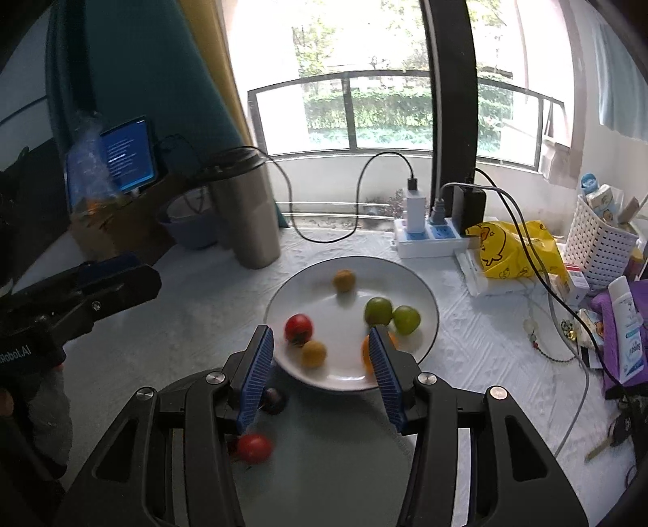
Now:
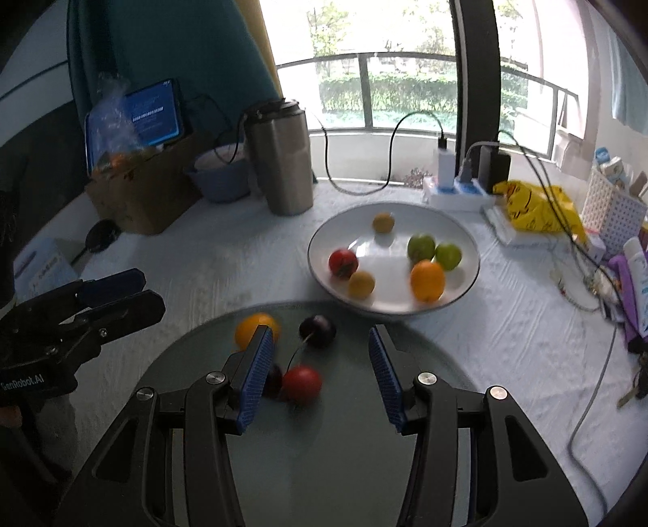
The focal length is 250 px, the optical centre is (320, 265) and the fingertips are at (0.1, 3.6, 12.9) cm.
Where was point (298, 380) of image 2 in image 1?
[249, 448]
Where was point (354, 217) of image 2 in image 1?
[315, 275]
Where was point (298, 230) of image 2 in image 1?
[263, 285]
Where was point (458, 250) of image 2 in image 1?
[417, 314]
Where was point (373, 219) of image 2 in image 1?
[333, 277]
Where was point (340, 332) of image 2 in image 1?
[293, 401]
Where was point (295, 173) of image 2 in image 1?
[258, 228]
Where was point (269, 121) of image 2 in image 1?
[229, 178]
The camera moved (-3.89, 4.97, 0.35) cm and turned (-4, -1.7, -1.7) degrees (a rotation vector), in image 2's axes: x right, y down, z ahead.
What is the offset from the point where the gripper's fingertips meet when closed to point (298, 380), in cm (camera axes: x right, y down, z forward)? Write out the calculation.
Match in image 1: (249, 448)
Lens distortion: too large to triangulate
Depth ≈ 15.3 cm
Right of the camera ≈ -1.5 cm
Down from the camera ≈ 7.7 cm
Offset = (right, down, depth) - fingertips = (-1.5, 7.7, 15.3) - (0.1, 3.6, 12.9) = (-1.6, 4.1, 2.4) cm
Between the fingers? no
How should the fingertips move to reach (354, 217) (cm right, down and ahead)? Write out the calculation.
Match in image 1: (315, 275)
Lens distortion: small
With the camera's turn undone = (315, 275) rotated by (4, 1.7, 1.7) degrees = (322, 257)
Disparity in y = 257 - 217 = 40 px
Pixels from centre = 257 - 265 = -8 px
Depth = (focal length × move down - pixels from centre × move ahead) / disparity = (250 × 4.97 - (-8) × 0.35) / 40 = (1242.5 - (-2.8)) / 40 = 1245.3 / 40 = 31.1 cm
Right of the camera ≈ 4.4 cm
Down from the camera ≈ -6.0 cm
Offset = (right, down, depth) - fingertips = (4.4, -6.0, 31.1) - (0.1, 3.6, 12.9) = (4.3, -9.6, 18.2) cm
Between the fingers? no
